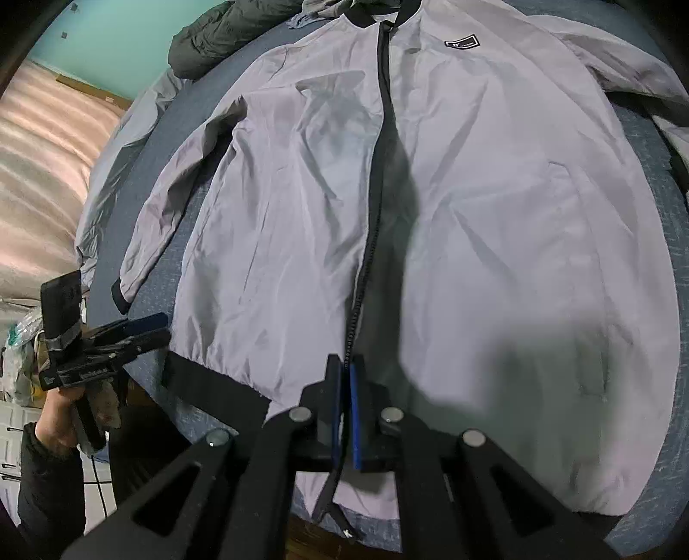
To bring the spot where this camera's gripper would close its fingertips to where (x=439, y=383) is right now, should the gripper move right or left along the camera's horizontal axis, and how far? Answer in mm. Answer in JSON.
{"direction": "right", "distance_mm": 54}

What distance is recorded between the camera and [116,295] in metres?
0.394

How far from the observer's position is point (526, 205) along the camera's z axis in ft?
0.412

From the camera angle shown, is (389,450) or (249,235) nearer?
(389,450)

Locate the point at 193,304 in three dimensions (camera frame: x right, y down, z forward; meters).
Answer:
(-0.156, 0.010, 0.244)

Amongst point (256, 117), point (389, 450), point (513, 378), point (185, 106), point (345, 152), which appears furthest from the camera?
point (185, 106)

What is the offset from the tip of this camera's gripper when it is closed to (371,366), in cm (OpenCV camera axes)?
(1.6, 0.8, 2.8)

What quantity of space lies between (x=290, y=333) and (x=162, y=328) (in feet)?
0.677

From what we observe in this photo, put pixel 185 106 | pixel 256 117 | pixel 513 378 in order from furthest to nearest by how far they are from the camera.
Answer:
pixel 185 106 > pixel 256 117 > pixel 513 378

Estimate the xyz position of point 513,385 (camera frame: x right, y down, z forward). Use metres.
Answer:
(0.094, 0.050, 0.118)

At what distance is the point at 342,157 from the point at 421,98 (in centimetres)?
9.5

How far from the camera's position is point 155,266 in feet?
1.214

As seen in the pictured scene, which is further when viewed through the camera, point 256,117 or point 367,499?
point 256,117

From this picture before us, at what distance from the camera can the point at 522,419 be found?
0.110 m

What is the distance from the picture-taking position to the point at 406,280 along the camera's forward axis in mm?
163

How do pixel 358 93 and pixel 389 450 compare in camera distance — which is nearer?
pixel 389 450

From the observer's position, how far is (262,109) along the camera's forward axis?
27.9 cm

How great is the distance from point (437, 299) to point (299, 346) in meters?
0.096

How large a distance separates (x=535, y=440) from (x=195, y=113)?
873mm

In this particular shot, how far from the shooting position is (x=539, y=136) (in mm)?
123

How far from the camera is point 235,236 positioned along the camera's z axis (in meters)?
0.251

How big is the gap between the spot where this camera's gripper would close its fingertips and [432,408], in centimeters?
5.9

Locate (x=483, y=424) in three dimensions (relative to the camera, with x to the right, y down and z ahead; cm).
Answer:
(7.9, 7.3, 12.0)

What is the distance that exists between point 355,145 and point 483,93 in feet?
0.417

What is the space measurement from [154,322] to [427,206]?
0.323m

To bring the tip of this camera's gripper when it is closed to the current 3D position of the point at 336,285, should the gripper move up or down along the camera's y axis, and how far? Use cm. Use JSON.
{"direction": "up", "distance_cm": 4.2}

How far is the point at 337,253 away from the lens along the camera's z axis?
0.551 feet
